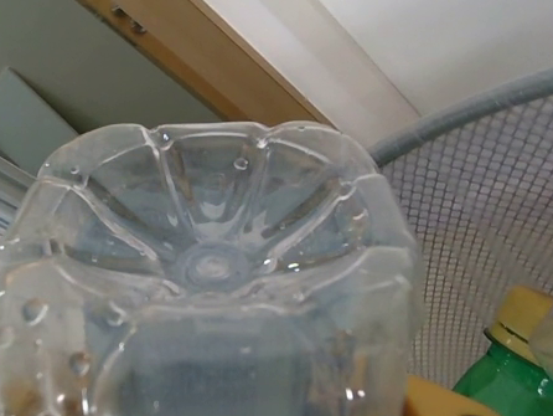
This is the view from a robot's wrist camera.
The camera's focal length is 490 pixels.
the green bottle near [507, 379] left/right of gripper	right
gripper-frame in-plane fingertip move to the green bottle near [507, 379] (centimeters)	8.5 right, 4.2 down
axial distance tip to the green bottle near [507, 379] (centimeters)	3.3
